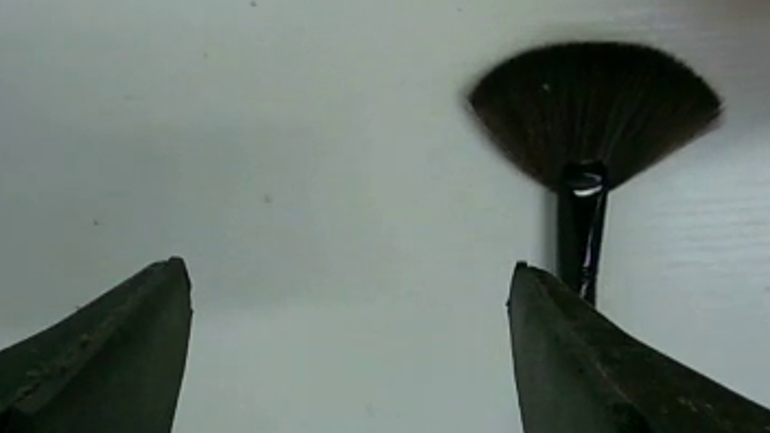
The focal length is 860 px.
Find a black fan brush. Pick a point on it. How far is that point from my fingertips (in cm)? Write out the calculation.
Where the fingertips would meet: at (347, 281), depth: about 14.9 cm
Black fan brush: at (593, 108), depth: about 27.3 cm
Forward = object depth - fingertip depth = 27.3 - 14.9 = 12.4 cm
Right of the fingertips: about 7.3 cm
Down from the fingertips: about -3.9 cm
Straight-line distance = sqrt(forward^2 + right^2 + down^2) = sqrt(12.4^2 + 7.3^2 + (-3.9)^2) = 14.9 cm
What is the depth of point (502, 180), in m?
0.290
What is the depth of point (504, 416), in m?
0.320
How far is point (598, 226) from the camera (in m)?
0.287
